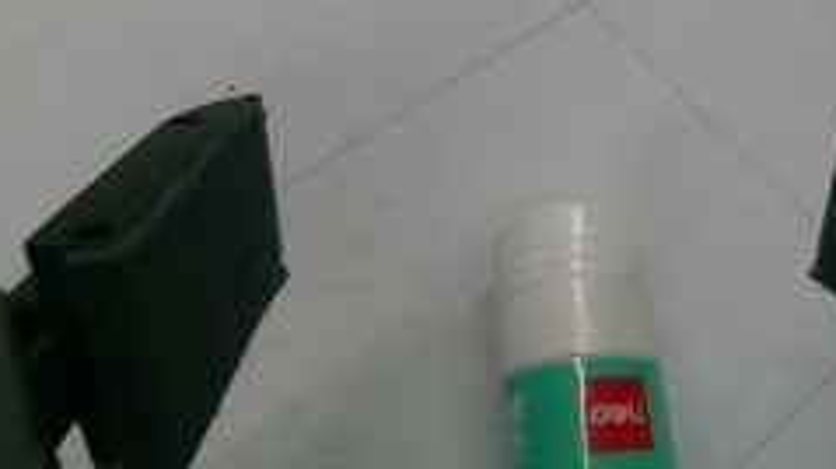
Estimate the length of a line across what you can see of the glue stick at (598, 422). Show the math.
Physical span ≈ 2.2 cm
Endpoints: (510, 433), (666, 415)
Apparent span = sqrt((666 - 510)^2 + (433 - 415)^2) = 157 px
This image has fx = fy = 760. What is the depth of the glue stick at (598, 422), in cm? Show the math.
Depth = focal length * physical span / apparent span = 760 * 2.2 / 157 = 10.6 cm
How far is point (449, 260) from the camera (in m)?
0.141
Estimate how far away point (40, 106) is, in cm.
15.4
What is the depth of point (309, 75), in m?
0.159
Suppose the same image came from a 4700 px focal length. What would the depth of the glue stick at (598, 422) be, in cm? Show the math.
Depth = focal length * physical span / apparent span = 4700 * 2.2 / 157 = 65.9 cm
